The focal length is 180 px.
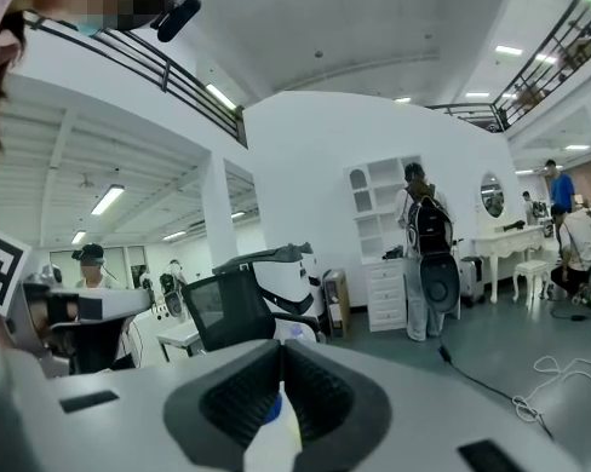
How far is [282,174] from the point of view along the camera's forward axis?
2.620 metres

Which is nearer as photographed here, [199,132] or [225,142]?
[199,132]

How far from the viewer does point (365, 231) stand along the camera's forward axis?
211.7 centimetres

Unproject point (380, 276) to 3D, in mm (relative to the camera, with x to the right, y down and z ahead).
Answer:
(854, 394, 1711)

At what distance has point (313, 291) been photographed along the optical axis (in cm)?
188.0

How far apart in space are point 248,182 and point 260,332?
2660 millimetres

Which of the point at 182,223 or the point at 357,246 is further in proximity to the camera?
the point at 182,223

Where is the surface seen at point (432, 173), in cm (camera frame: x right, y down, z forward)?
(174.6, -80.9, 199.3)

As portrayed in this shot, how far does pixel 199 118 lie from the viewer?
182.2cm

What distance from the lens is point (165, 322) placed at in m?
2.909

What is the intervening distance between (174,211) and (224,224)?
3.048m

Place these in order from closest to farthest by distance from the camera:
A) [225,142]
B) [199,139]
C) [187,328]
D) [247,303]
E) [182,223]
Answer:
[247,303]
[187,328]
[199,139]
[225,142]
[182,223]

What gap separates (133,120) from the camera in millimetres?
1089

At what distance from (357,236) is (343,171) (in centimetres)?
82.8

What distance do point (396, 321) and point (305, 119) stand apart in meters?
2.898

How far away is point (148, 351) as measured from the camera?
2.115 metres

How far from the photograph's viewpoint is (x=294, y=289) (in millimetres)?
1245

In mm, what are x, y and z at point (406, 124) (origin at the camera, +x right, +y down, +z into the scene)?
(1508, -1526, 2093)

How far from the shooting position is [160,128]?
51.90 inches

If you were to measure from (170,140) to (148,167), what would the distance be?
99.5 cm

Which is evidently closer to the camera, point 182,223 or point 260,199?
point 260,199

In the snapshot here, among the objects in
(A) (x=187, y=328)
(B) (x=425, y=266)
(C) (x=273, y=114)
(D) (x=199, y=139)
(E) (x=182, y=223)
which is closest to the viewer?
(B) (x=425, y=266)

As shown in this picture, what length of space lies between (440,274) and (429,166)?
5.046ft
